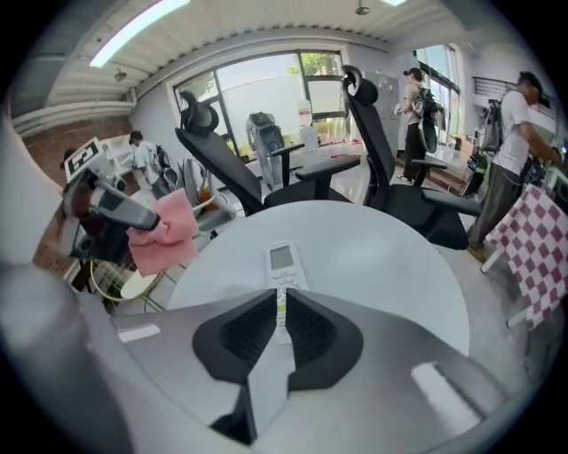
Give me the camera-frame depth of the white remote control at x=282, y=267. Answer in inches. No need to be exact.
8 inches

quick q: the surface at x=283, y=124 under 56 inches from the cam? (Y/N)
N

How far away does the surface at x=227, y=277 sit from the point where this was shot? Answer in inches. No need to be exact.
8 inches

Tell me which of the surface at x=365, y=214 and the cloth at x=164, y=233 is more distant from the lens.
the surface at x=365, y=214

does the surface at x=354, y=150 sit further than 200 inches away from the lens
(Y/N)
N

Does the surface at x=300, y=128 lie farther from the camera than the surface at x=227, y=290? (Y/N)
Y

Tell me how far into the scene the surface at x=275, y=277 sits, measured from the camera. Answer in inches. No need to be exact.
7 inches

